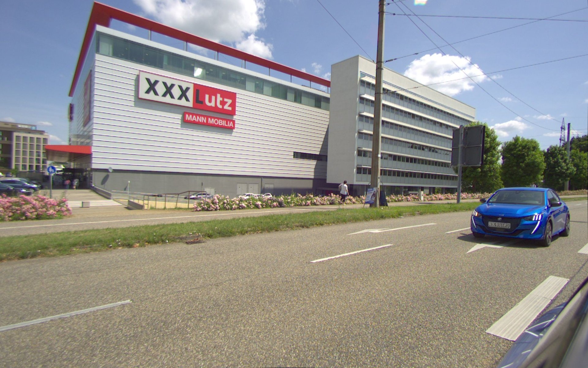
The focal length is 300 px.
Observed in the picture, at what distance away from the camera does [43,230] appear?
775 cm

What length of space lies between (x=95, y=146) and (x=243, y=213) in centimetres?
4516

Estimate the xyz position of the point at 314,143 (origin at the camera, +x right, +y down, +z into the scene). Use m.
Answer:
(6.11, -9.01, 75.99)

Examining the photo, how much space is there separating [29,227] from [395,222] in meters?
11.6

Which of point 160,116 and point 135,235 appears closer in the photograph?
point 135,235

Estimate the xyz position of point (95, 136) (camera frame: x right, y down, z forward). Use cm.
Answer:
(-3017, -649, 4705)

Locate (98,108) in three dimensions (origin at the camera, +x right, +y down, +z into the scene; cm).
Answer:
(-2977, -1073, 4723)

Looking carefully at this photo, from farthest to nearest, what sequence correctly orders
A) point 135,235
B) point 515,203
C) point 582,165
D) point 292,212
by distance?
point 582,165 > point 292,212 > point 515,203 > point 135,235

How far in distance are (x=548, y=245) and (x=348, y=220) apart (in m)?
5.97

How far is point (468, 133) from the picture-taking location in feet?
72.2

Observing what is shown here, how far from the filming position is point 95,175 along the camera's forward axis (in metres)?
47.4

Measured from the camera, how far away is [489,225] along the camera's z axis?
8.06 metres

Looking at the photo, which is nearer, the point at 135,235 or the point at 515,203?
the point at 135,235

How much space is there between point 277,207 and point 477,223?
9.76 m

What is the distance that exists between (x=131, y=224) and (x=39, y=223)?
3.01 metres

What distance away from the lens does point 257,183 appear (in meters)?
66.0

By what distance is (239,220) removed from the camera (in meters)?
9.93

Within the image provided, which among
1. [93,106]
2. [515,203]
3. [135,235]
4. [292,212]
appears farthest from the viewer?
[93,106]

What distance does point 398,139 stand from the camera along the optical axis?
69263mm

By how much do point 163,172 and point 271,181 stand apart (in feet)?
76.9

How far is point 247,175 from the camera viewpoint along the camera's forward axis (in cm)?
6434

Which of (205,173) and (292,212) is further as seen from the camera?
(205,173)

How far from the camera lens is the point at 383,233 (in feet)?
30.1
